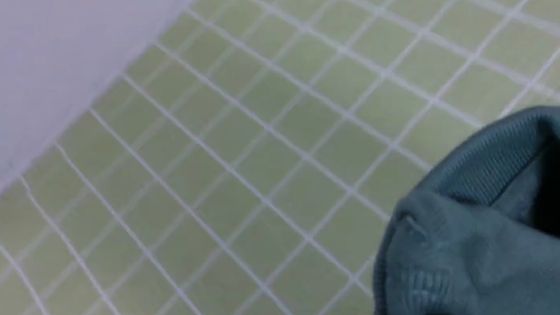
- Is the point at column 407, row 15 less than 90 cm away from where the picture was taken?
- yes
